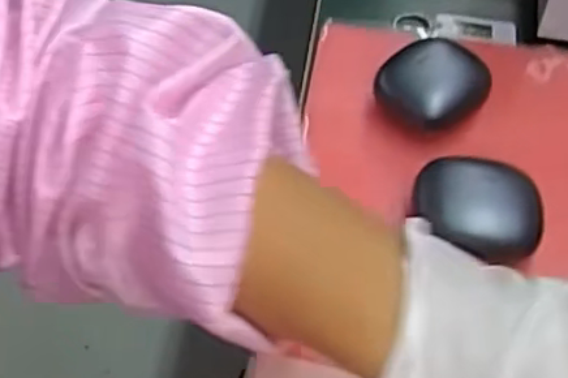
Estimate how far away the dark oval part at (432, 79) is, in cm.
42.2
